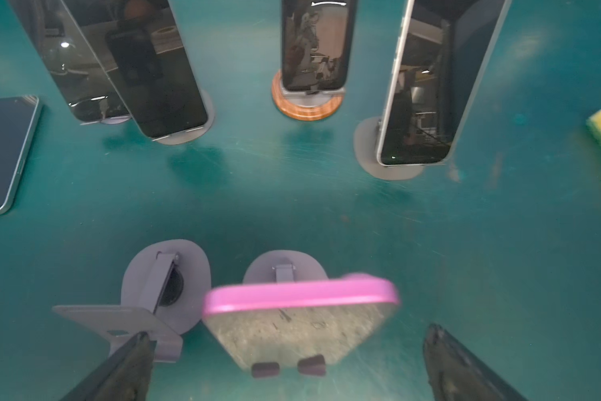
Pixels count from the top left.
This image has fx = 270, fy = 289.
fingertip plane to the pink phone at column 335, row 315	1.2 centimetres
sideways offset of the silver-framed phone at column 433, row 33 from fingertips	10.5 centimetres right
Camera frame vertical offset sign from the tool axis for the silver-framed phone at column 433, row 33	Up
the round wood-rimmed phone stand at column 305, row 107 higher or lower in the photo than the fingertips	Higher
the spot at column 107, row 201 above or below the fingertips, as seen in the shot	Above
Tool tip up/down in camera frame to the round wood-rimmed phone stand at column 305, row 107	Up
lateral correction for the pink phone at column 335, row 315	Right
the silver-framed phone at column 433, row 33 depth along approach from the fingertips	14.7 centimetres
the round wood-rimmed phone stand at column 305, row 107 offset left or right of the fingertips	2.7 centimetres right
